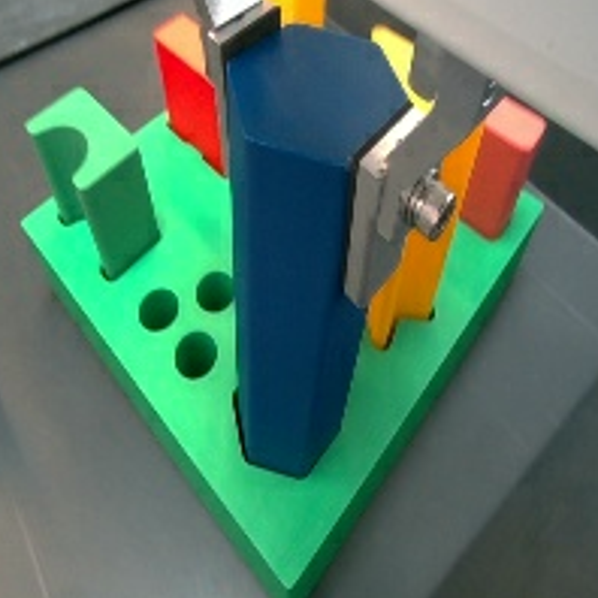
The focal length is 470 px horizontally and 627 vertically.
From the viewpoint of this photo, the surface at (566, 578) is 7.9 inches away.
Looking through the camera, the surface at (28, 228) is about 11.3 inches away.
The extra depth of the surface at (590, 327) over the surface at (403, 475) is 1.8 inches.
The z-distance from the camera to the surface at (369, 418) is 9.1 inches.
